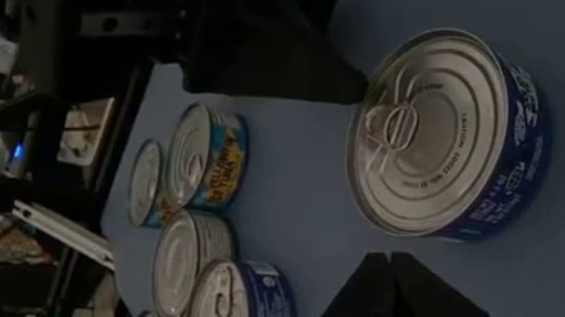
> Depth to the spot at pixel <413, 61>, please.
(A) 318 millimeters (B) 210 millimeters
B
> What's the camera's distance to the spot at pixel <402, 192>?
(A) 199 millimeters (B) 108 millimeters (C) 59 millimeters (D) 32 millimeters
A
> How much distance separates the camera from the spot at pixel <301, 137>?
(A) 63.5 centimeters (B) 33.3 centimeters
B
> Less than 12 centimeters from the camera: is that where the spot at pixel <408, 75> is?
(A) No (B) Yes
A
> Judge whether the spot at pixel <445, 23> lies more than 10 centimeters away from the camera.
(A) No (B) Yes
B
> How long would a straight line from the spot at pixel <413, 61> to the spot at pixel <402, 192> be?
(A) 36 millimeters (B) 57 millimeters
B
